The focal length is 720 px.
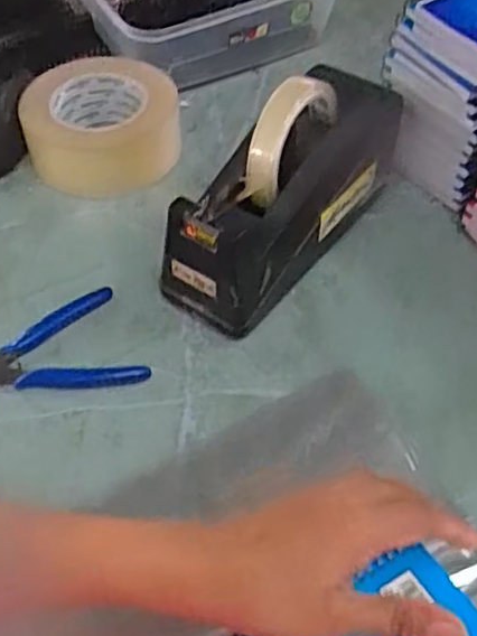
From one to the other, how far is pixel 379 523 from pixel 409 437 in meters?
0.15

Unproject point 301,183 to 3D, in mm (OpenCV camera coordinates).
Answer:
(44, -93, 514)

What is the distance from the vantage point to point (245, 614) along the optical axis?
0.974 feet

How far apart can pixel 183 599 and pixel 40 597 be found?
5.9cm

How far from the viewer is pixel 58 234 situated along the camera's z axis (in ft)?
1.94

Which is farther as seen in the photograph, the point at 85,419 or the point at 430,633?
the point at 85,419

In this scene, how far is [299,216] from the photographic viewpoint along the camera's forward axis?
50.9 centimetres

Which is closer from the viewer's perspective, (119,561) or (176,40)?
(119,561)

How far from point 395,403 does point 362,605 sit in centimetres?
19.1

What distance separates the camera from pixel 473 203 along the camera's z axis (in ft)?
1.89

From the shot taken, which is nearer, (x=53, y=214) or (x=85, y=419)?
(x=85, y=419)

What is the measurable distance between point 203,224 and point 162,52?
286mm

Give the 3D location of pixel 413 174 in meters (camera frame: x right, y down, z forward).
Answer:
(0.147, -0.121, 0.629)

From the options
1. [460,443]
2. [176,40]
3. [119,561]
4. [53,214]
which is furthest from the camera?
[176,40]

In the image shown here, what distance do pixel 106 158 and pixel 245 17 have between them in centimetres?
20.3

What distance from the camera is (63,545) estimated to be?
293 millimetres

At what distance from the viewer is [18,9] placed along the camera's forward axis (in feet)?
2.57

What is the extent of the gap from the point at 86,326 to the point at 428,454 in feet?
0.83

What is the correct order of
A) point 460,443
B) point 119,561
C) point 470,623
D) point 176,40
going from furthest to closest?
point 176,40 → point 460,443 → point 470,623 → point 119,561

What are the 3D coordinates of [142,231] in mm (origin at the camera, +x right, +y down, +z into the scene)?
(-77, -69, 579)

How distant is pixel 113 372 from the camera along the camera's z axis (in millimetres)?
491

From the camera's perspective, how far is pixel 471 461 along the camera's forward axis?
1.513 ft

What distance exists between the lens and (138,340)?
1.690 ft
